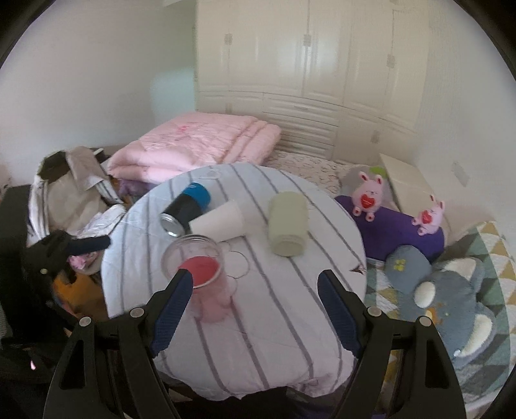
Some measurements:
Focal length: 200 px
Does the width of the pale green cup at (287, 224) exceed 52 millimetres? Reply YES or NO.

YES.

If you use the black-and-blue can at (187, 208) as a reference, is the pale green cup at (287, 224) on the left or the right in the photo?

Right.

